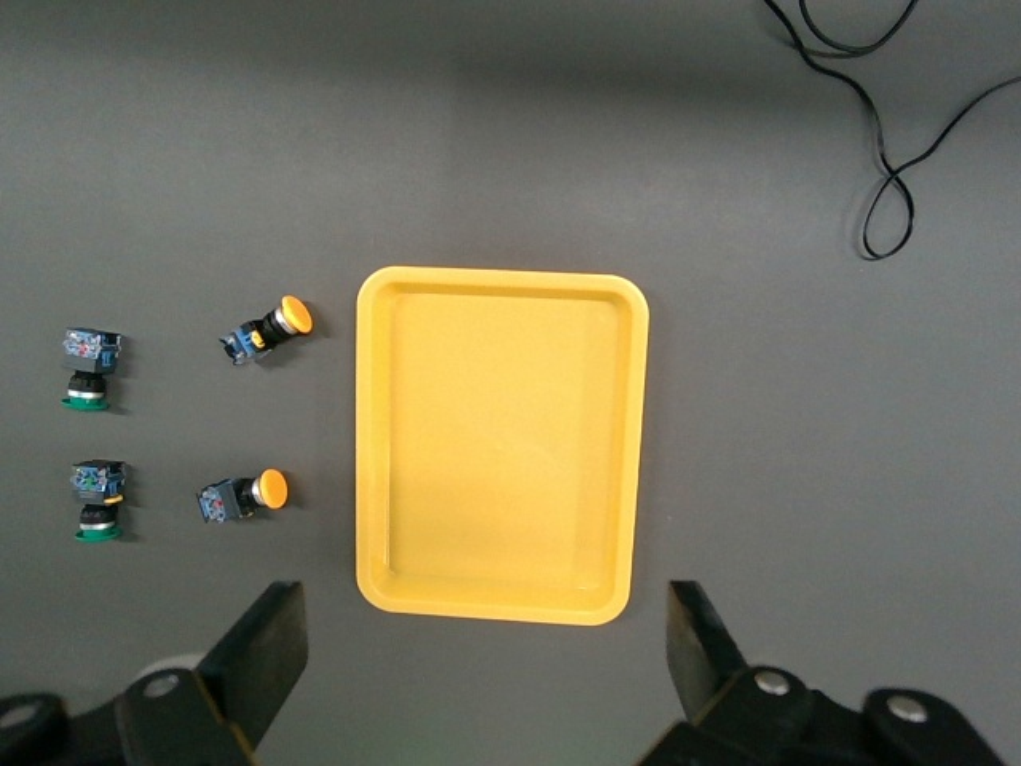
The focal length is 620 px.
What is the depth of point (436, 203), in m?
0.578
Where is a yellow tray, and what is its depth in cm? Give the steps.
Location: (501, 379)
Edge pixels: (489, 616), (504, 271)
Size in the image = √((504 - 489)² + (616 - 271)²) = 345 px
Real size ≈ 32.5 cm
Depth = focal length × real size / size in the image = 620 × 32.5 / 345 = 58.4 cm
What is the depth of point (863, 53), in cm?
53.7
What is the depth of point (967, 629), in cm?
59.5
